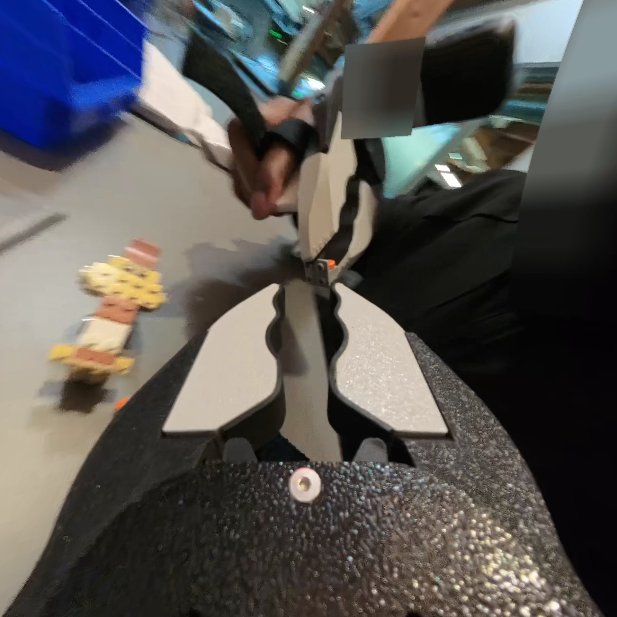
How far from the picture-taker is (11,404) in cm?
11.8

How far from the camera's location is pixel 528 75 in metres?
2.37

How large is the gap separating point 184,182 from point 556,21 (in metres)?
3.65

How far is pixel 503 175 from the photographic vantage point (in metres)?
0.37

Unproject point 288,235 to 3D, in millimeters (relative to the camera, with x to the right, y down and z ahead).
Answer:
(-38, -136, 483)

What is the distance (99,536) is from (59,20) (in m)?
0.28

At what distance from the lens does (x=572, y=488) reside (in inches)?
7.88

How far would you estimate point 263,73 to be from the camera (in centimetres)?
444.3

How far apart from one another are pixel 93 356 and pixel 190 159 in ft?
1.29

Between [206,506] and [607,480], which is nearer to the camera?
[206,506]

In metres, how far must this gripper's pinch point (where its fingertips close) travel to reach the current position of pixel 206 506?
0.11

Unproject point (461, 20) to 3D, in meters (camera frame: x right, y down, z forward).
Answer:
(1.858, -3.504, 3.148)

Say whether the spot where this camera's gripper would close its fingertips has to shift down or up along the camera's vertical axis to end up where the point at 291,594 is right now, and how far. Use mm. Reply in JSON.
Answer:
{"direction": "down", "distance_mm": 52}

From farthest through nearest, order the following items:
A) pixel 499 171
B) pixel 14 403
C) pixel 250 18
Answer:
1. pixel 250 18
2. pixel 499 171
3. pixel 14 403

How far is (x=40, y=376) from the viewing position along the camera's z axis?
13.1 cm

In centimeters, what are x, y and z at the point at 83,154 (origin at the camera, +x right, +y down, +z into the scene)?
(-22.0, -15.1, 25.2)

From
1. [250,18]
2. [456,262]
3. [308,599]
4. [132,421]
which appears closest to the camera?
[308,599]

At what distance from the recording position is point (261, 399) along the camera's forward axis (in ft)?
0.23

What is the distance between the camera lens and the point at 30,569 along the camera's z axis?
0.10m

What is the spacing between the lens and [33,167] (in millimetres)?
204

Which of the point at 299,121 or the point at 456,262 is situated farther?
the point at 456,262

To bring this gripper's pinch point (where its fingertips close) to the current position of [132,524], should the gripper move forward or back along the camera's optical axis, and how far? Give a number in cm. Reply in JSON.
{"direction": "back", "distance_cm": 9.9}

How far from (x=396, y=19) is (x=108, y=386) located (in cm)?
181.9

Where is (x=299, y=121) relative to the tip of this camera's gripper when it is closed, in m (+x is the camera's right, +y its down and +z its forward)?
(-0.004, -0.097, 0.006)

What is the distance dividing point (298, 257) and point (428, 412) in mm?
399

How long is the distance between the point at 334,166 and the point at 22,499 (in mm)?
204

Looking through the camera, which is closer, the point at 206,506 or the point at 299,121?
the point at 206,506
